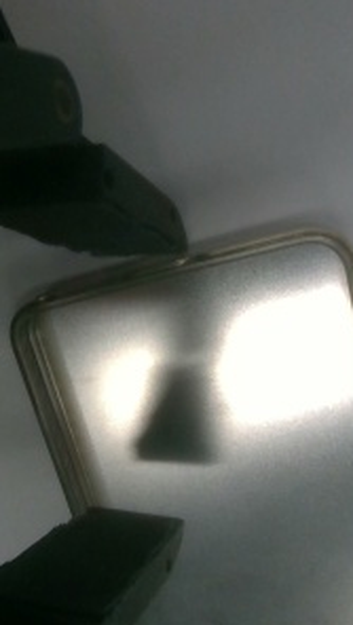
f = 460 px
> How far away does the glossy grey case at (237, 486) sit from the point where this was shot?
~120 millimeters
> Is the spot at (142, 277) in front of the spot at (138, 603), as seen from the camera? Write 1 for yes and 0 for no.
0
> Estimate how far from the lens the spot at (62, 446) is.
~127 millimeters
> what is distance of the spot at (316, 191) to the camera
~101 millimeters
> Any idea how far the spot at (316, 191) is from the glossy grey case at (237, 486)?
~77 millimeters
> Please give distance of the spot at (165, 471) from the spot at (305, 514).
~39 millimeters
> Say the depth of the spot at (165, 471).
~124 millimeters
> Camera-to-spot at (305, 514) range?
~116 millimeters
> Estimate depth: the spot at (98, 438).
~127 millimeters
